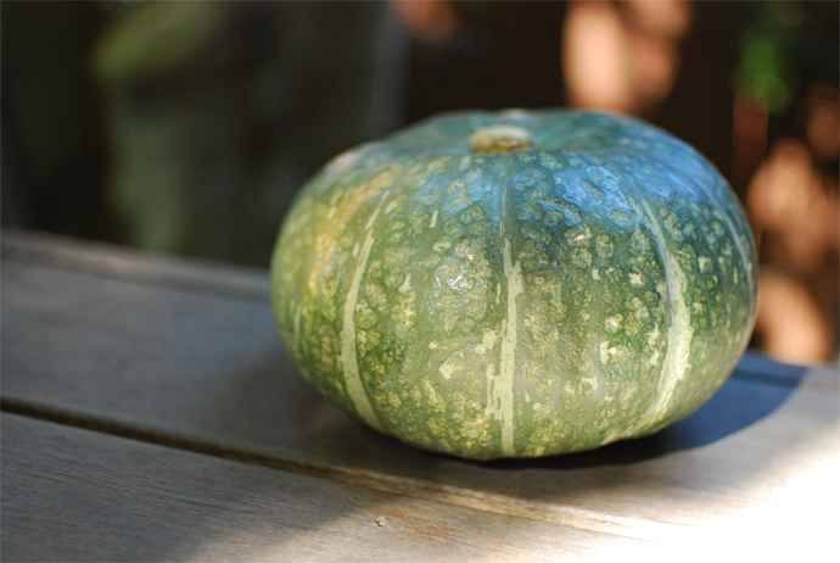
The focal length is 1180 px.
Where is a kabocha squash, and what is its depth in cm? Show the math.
Position in the image: (516, 282)
Endpoints: (272, 289), (754, 278)
Size in pixels = √((754 − 272)² + (289 − 278)²) = 482 px
Physical size ≈ 18.0 cm
Depth = focal length × physical size / size in pixels = 1180 × 18.0 / 482 = 44.1 cm
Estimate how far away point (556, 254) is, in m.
0.427
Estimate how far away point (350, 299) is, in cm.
44.6
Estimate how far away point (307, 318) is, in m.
0.462
